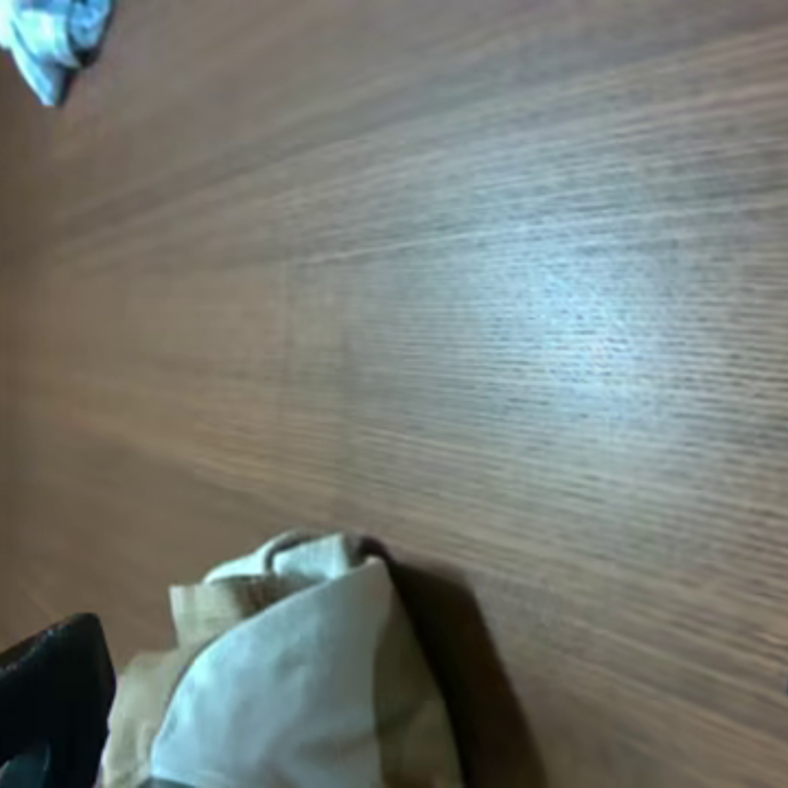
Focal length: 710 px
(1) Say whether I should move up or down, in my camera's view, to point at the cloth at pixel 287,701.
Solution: Down
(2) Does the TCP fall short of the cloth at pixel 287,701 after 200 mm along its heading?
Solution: Nope
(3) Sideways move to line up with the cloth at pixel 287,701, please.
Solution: Left: 53 mm
